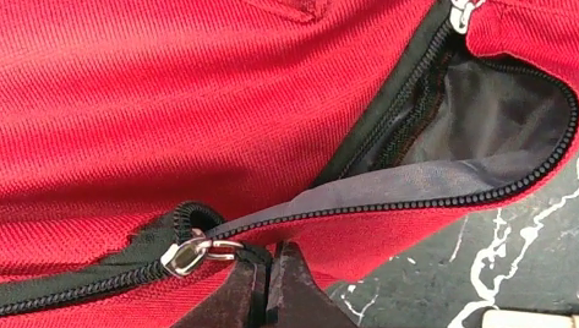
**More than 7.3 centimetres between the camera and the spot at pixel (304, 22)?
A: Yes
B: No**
A

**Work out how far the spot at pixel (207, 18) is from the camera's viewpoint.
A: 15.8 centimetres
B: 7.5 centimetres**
A

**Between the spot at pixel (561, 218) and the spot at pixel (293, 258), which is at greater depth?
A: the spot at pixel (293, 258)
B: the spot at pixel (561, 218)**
B

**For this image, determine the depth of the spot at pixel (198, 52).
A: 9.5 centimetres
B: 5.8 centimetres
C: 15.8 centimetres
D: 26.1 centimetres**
C

